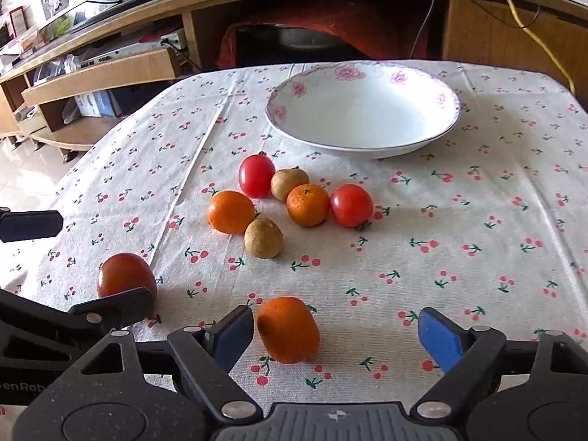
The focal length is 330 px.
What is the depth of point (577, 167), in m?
0.258
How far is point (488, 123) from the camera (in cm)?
31.2
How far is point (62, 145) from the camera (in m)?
0.677
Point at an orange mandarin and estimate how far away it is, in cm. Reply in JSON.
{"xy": [288, 336], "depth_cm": 15.2}
